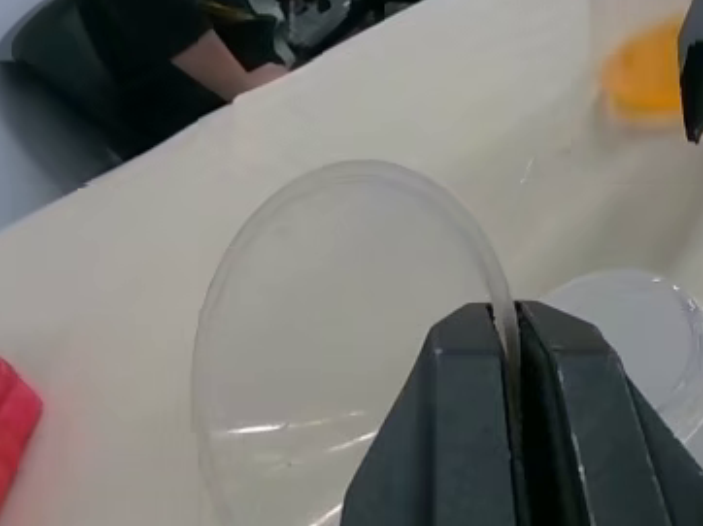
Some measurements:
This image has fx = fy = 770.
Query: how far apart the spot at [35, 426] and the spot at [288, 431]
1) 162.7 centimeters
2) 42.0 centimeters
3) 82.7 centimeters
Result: 2) 42.0 centimeters
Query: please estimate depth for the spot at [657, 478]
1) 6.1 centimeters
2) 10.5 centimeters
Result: 1) 6.1 centimeters
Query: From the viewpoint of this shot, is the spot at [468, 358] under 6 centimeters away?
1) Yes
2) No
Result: 2) No
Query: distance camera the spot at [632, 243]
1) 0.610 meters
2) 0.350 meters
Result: 2) 0.350 meters
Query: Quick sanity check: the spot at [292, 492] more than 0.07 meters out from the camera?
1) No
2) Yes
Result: 2) Yes
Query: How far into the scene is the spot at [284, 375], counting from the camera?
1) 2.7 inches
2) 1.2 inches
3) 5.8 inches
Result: 3) 5.8 inches
